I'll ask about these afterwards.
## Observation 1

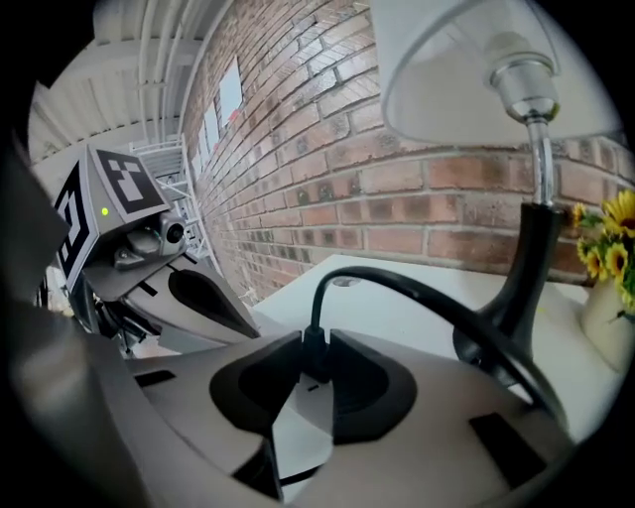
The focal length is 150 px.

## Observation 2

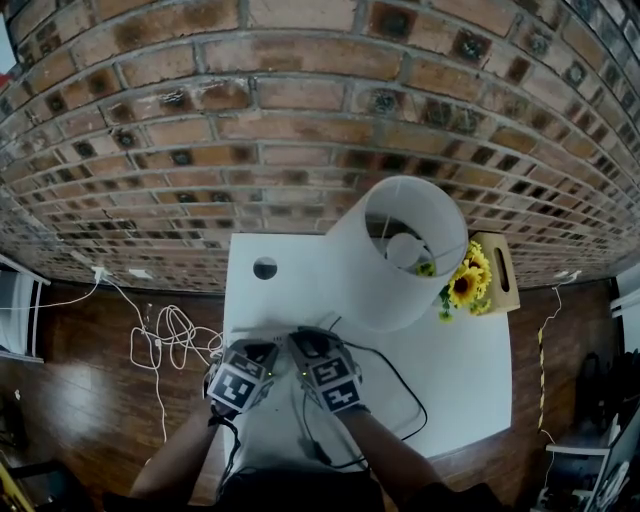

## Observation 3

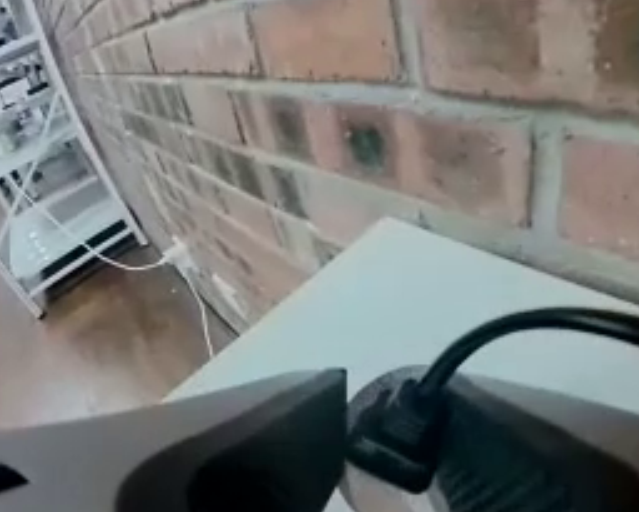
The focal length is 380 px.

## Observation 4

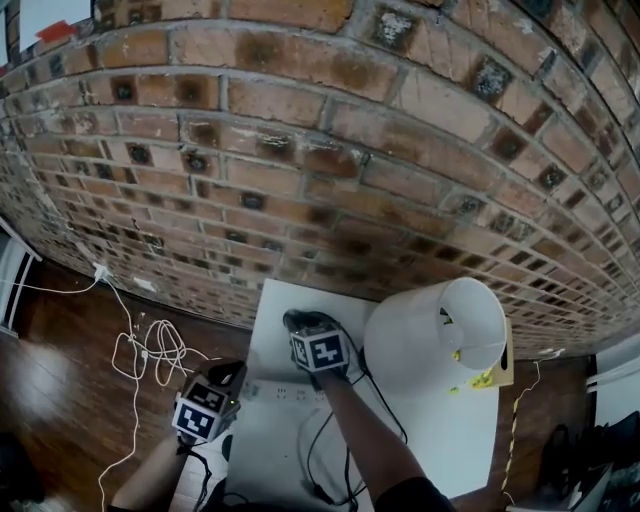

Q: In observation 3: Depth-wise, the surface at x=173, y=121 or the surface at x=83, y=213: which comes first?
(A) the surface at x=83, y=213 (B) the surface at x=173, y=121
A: B
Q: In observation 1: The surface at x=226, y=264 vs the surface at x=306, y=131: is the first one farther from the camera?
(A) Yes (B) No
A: A
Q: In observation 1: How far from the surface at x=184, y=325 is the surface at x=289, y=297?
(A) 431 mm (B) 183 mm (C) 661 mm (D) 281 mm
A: B
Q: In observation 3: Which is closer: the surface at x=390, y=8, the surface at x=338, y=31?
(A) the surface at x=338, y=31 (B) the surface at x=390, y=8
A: B
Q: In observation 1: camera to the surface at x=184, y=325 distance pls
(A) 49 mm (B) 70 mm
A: B
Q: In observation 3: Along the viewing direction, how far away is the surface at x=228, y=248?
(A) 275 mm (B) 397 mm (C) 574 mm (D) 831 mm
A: C
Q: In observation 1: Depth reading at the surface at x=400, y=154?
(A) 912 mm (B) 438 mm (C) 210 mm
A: C
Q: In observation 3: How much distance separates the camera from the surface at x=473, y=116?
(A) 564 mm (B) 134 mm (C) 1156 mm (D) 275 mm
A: B
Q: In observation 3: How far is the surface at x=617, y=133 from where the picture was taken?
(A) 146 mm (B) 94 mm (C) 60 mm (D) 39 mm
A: B
